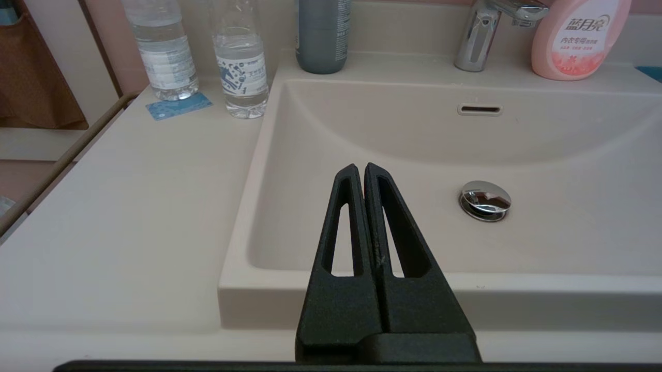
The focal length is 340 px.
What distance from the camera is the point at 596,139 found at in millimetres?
500

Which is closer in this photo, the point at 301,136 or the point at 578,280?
the point at 578,280

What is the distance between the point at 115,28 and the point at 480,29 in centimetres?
54.7

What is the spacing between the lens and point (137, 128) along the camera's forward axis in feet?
1.441

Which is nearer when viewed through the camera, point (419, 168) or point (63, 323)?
point (63, 323)

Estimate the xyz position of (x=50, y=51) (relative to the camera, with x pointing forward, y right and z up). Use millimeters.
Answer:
(529, -450, 224)

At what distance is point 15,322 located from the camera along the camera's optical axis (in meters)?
0.254

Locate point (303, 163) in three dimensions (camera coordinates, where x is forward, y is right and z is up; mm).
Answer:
(431, -36, 37)

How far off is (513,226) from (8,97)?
812mm

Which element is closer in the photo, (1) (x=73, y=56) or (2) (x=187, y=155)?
(2) (x=187, y=155)

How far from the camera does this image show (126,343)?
246 millimetres

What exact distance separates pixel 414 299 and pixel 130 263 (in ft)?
0.967

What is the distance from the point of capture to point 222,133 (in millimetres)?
442

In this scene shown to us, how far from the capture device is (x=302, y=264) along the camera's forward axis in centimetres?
33.0

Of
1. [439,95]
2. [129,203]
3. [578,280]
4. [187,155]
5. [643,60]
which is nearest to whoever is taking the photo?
[578,280]

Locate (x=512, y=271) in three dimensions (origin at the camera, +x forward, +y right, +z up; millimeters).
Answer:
(381, 206, -91)

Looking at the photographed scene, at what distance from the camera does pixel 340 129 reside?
49.0 centimetres

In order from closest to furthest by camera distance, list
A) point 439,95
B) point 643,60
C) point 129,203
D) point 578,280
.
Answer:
point 578,280
point 129,203
point 439,95
point 643,60

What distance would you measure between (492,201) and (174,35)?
48.5cm

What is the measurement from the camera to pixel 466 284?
226 millimetres

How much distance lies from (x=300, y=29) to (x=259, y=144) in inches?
8.36

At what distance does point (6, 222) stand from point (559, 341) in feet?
1.675

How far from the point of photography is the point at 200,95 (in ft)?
1.651
